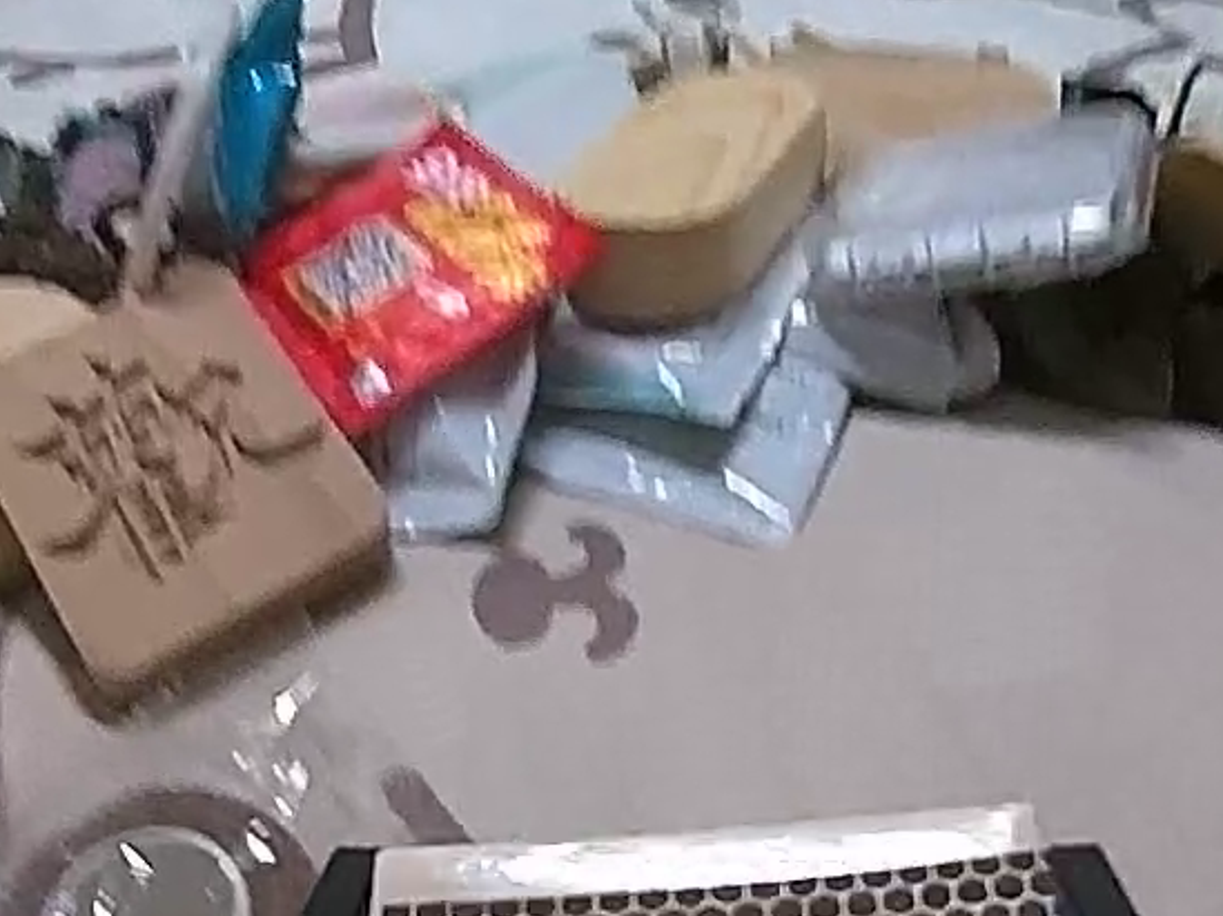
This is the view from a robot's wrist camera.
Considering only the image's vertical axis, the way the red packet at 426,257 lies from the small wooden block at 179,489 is up.
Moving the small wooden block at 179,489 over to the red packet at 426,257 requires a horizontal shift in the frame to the right.
